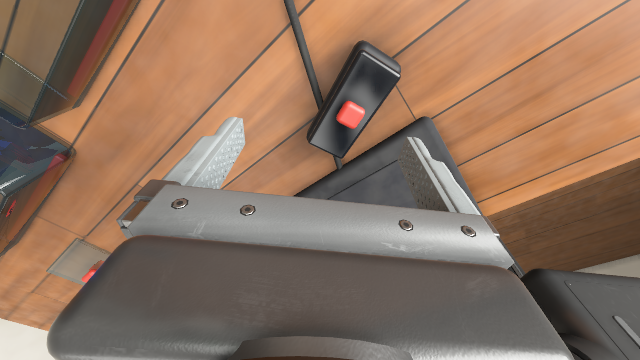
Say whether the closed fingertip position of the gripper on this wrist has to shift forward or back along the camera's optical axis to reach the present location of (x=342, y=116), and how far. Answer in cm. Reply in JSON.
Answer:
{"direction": "forward", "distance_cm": 4.9}

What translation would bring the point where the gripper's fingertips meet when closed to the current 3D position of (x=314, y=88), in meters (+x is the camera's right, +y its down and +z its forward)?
(-0.008, -0.064, 0.070)

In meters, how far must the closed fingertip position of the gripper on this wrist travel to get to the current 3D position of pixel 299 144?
0.120

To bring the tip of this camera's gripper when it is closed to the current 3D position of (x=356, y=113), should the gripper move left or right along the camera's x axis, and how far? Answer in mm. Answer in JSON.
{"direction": "right", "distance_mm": 30}

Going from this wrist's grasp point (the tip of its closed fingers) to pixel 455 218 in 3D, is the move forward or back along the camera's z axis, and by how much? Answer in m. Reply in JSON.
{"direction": "back", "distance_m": 0.083}

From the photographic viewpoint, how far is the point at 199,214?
2.69 inches

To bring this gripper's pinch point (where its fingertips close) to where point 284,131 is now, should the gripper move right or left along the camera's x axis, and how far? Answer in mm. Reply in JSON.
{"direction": "left", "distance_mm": 44}

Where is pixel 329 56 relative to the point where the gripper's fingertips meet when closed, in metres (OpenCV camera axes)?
(0.006, -0.089, 0.056)

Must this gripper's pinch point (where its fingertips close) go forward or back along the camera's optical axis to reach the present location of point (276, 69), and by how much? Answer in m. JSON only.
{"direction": "forward", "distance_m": 0.064}

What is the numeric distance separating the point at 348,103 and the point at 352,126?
22 mm

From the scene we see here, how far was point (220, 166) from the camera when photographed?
0.406ft

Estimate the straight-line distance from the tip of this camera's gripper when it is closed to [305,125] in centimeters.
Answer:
10.7

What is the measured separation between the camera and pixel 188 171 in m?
0.102

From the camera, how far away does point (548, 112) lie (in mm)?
243

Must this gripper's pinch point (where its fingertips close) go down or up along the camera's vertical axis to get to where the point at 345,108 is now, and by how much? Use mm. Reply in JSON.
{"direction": "up", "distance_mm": 36}

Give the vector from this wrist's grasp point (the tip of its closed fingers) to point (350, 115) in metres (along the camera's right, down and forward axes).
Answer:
(0.025, -0.031, 0.048)

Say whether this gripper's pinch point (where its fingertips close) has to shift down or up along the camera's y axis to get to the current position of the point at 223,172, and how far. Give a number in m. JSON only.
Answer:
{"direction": "down", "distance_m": 0.024}

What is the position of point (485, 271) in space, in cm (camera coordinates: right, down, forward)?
(4.5, 2.5, 6.3)

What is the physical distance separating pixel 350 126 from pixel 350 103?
0.021 m

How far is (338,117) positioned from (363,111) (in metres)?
0.023
